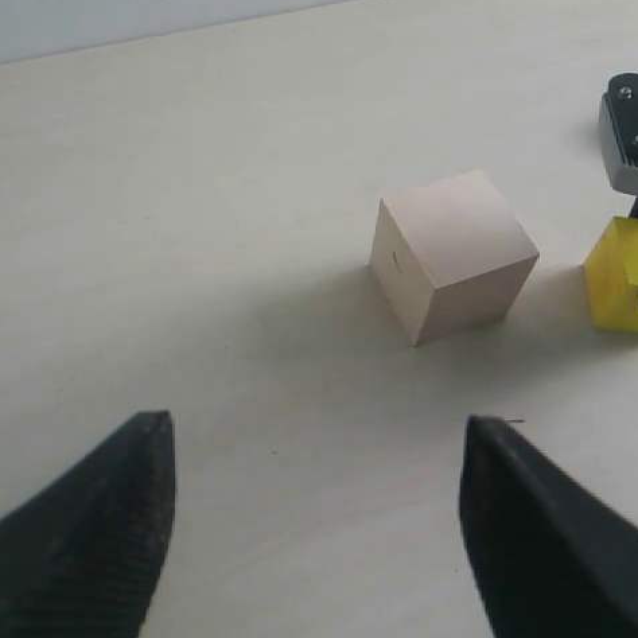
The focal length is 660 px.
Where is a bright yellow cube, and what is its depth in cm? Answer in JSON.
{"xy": [621, 279], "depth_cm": 45.5}
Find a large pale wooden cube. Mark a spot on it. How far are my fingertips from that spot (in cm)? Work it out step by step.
Where the fingertips would meet: pixel (327, 463), depth ≈ 12.0 cm
Large pale wooden cube: pixel (452, 256), depth ≈ 42.6 cm
Ahead = object depth - fingertip depth = 42.6 - 12.0 = 30.6 cm
Right of the fingertips ≈ 8.5 cm
Down from the fingertips ≈ -5.1 cm
Total distance = √(ahead² + right² + down²) = √(30.6² + 8.5² + (-5.1)²) = 32.2 cm
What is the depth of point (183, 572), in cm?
38.7
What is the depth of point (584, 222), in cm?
54.9
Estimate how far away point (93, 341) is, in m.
0.468
